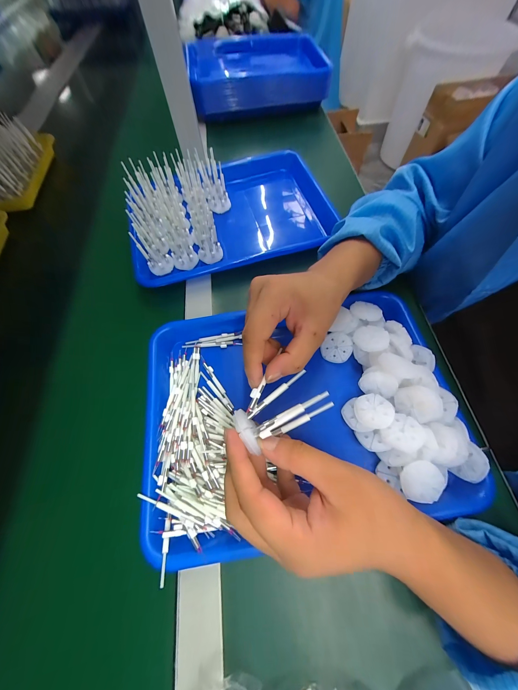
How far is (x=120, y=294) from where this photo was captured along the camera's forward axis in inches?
24.61

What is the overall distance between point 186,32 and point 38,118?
1037 millimetres

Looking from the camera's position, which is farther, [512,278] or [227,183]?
[227,183]

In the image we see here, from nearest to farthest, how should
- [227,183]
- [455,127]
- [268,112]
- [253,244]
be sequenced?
[253,244] → [227,183] → [268,112] → [455,127]

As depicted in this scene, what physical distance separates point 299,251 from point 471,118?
1584mm

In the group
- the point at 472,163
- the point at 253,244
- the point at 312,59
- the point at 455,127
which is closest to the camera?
the point at 472,163

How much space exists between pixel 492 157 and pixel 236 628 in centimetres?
48.8

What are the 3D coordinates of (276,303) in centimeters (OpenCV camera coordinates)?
(1.4, -3.4, 18.7)

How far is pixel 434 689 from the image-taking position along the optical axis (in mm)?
185

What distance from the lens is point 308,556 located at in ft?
0.45

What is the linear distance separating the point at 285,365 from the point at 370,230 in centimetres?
18.6

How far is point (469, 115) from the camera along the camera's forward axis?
112.4 cm

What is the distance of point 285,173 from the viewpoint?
462 mm

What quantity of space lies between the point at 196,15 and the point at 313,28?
84.5 cm

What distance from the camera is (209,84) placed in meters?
0.49

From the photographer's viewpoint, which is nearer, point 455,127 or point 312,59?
point 312,59

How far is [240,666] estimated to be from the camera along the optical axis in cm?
18.5

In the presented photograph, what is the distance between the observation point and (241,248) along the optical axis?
38.9 cm

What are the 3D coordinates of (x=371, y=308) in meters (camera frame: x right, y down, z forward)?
(0.143, -0.047, 0.293)

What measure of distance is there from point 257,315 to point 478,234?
24.4cm

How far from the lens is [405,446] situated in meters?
0.22

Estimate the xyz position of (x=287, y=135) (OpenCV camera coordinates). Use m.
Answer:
(0.069, -0.515, 0.563)

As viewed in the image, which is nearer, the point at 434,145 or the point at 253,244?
the point at 253,244
